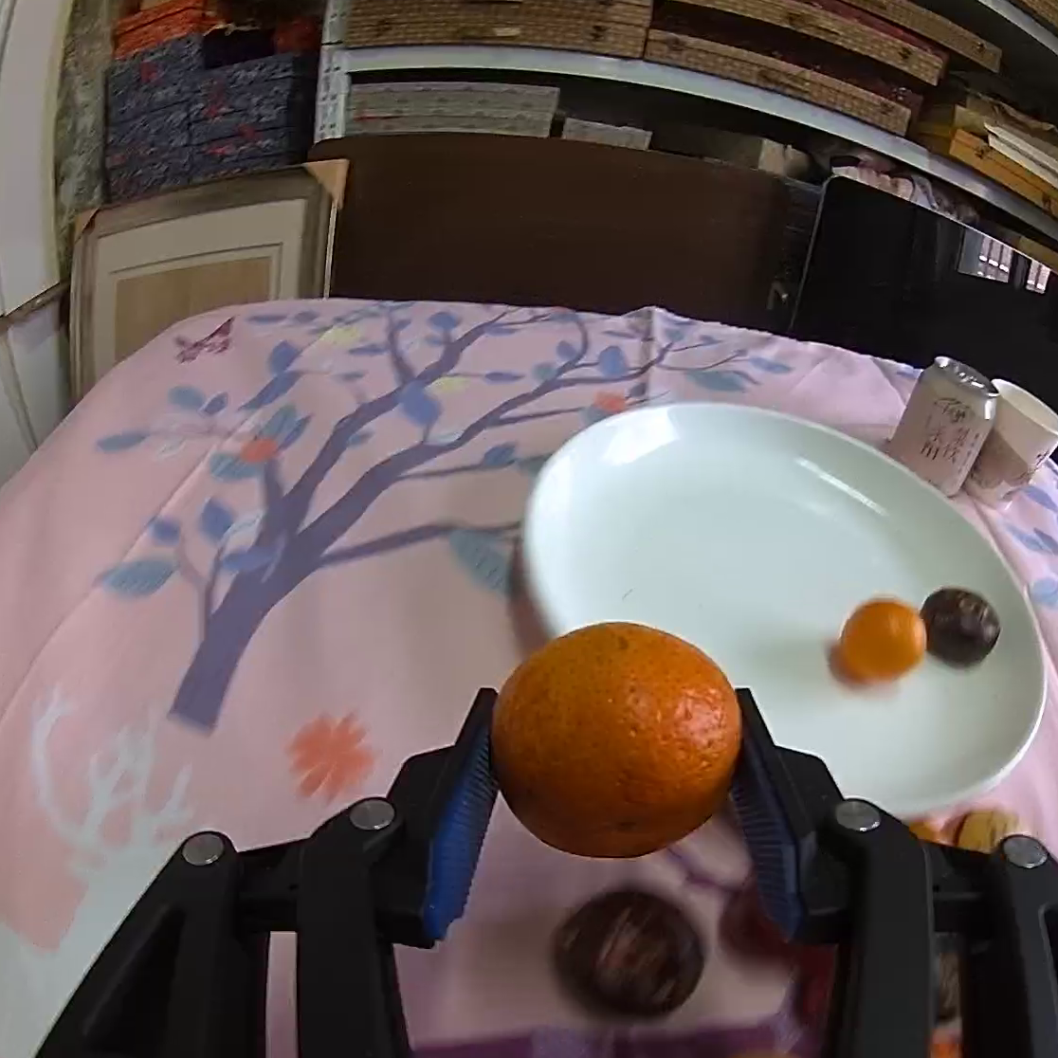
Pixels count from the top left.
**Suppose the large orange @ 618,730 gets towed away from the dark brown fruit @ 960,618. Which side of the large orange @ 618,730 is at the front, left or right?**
left

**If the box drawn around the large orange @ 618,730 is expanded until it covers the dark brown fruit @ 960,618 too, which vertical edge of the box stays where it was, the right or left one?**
left

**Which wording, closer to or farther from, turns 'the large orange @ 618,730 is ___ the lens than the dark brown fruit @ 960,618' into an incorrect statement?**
farther from

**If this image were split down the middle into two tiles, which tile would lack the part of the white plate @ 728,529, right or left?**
left

